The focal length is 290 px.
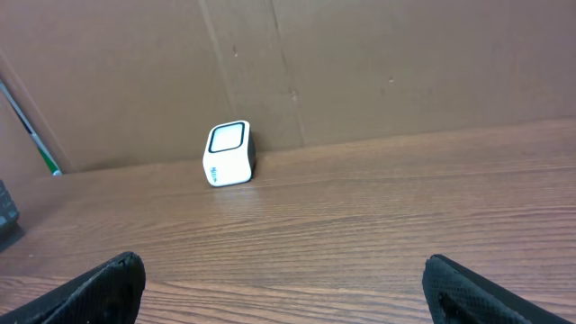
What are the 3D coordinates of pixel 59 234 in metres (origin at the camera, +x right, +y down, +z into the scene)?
(-0.428, 0.140, 0.548)

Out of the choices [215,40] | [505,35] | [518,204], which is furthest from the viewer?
[215,40]

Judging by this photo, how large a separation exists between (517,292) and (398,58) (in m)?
0.412

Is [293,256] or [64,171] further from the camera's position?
[64,171]

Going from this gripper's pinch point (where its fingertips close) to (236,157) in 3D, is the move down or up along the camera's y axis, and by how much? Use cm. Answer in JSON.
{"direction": "up", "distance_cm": 4.2}

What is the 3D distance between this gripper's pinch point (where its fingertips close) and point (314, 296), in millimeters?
233

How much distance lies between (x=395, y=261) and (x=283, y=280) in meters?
0.125

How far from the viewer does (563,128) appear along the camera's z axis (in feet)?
1.580

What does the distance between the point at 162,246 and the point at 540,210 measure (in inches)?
19.61

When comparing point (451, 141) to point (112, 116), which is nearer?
point (451, 141)

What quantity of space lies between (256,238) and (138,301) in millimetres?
321

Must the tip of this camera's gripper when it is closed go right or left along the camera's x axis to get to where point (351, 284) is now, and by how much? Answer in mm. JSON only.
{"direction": "right", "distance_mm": 69}

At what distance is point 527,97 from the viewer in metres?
0.510

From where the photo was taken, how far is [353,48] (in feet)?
1.783

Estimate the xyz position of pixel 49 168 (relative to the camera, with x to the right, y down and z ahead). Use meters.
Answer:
(-0.757, 0.026, 0.930)

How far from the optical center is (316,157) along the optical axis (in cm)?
59.3

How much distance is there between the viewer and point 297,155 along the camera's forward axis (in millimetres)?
628

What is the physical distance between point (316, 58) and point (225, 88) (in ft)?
0.692

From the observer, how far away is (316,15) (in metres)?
0.534

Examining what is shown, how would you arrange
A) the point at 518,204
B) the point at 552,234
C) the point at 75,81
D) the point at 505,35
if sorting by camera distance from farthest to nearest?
the point at 75,81 > the point at 505,35 > the point at 518,204 > the point at 552,234

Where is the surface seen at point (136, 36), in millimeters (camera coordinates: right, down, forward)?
(-330, -276, 642)

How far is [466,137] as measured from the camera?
0.528 meters

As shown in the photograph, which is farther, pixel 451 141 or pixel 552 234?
pixel 451 141

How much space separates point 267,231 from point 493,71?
1.558 feet

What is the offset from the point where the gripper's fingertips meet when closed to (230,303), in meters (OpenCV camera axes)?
(-0.059, 0.121, 0.222)

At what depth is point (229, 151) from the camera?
21.87 inches

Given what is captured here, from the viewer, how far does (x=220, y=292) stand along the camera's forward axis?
334 mm
